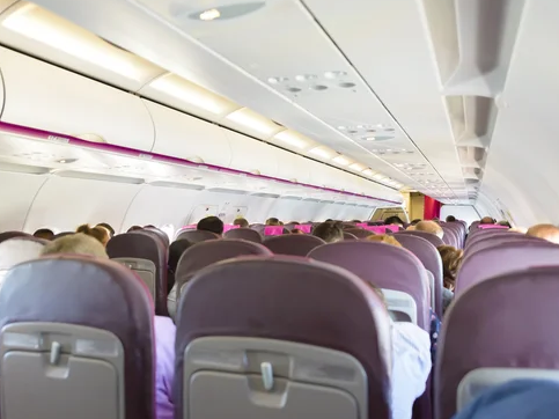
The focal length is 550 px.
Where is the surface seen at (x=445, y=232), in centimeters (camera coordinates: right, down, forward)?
(299, 41, 996)

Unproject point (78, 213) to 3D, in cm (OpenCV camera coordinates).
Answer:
(-331, 7, 900)

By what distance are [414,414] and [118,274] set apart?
1.80 metres

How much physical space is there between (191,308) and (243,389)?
12.4 inches

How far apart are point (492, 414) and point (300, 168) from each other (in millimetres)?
12284

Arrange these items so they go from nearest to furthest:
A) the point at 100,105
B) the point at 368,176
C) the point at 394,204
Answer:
the point at 100,105 → the point at 368,176 → the point at 394,204

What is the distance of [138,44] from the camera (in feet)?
13.0

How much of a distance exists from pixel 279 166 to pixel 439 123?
4963 millimetres

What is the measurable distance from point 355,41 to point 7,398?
2.94m

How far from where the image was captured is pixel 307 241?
4766mm

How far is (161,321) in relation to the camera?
8.40 feet

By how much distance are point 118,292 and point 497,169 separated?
33.9ft

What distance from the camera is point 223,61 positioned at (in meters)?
4.33

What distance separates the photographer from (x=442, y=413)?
1618 mm

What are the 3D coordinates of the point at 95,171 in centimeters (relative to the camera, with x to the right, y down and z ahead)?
(-255, -52, 761)

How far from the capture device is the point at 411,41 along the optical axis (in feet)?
12.3

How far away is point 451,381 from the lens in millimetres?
1566

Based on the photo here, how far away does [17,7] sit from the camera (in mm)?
4463

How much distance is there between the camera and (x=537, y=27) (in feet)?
9.66

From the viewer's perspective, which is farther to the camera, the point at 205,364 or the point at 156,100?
the point at 156,100

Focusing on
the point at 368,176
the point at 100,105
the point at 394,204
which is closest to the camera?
the point at 100,105

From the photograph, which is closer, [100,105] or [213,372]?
[213,372]

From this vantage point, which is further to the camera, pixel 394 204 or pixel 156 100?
pixel 394 204
